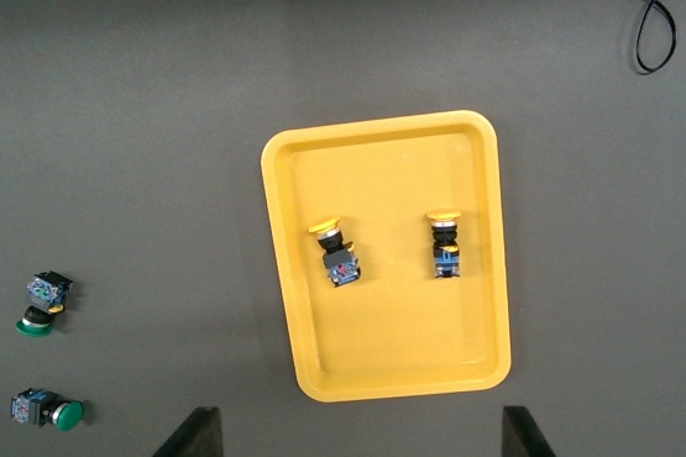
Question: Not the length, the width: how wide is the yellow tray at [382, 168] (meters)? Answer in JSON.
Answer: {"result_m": 0.268}

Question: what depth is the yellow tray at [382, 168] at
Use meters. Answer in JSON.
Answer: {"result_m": 0.565}

